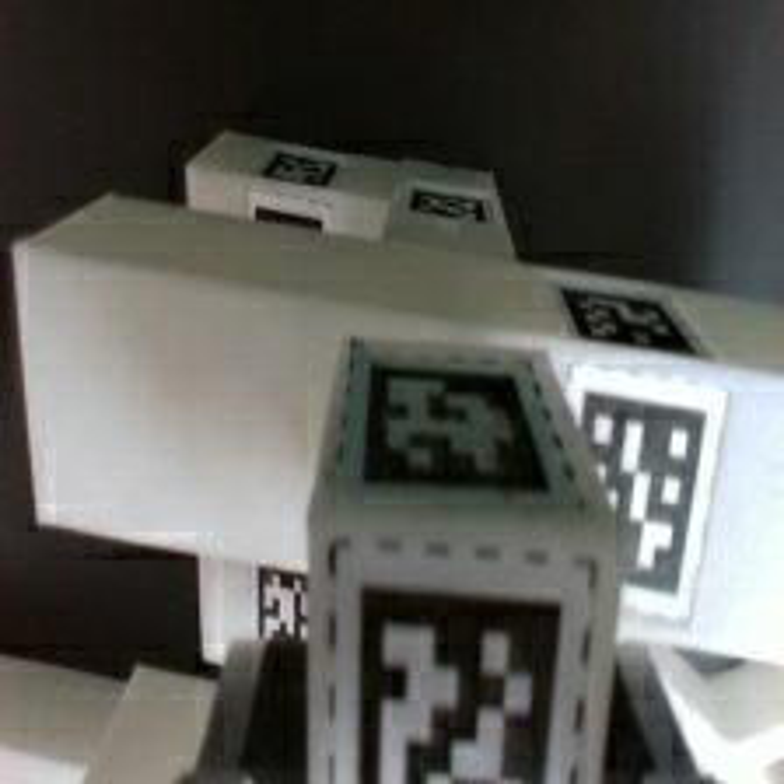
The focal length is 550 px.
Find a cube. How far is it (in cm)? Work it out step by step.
Pixel: (463, 544)
Endpoints: (313, 563), (614, 563)
Apparent span = 614 − 313 = 301 px
Physical span ≈ 3.0 cm
Depth = focal length × physical span ÷ apparent span = 550 × 3.0 ÷ 301 = 5.5 cm
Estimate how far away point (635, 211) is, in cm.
18.2
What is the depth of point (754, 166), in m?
0.176
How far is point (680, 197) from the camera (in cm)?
18.0
